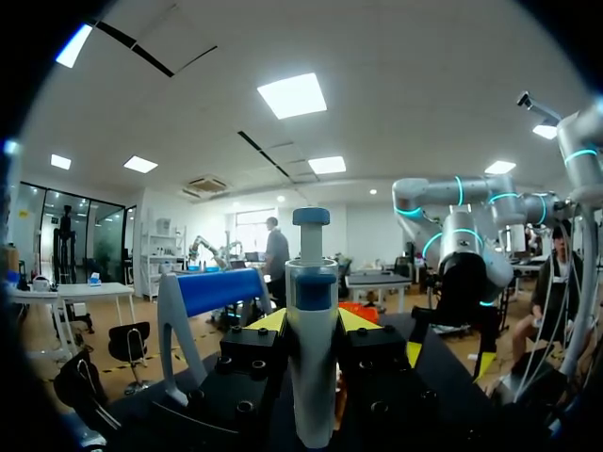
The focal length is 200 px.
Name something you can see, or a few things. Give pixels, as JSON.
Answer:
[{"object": "pipette", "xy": [311, 330]}]

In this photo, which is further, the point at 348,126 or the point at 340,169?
the point at 340,169

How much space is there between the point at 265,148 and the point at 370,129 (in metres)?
1.56

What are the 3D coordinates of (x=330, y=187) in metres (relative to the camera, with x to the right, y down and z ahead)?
(0.430, -1.099, 4.493)

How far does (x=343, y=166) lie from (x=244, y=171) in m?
1.86

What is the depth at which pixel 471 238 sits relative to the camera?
0.907 ft

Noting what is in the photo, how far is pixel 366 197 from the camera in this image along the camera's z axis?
517.9 cm

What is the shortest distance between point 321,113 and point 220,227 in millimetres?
5128

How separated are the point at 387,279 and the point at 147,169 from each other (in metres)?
4.31

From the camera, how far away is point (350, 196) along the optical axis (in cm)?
510.3

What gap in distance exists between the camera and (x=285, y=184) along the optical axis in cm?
433.8

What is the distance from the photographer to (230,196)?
15.164 feet

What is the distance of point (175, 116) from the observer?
1.66 m

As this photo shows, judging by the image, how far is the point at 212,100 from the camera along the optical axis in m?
1.58

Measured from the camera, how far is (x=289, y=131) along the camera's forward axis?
2392 mm

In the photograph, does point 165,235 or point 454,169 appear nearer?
point 454,169

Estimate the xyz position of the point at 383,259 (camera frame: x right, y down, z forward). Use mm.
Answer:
(1999, 653, 5260)

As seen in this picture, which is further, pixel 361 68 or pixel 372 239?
pixel 372 239
